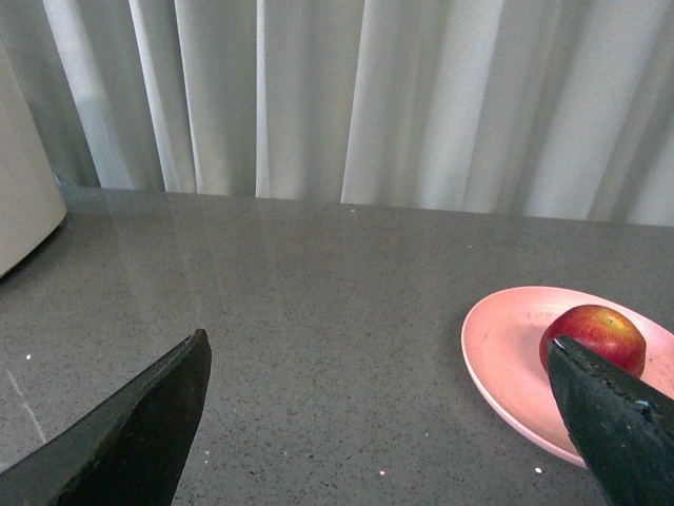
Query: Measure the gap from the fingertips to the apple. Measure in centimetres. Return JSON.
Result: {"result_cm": 33.9}
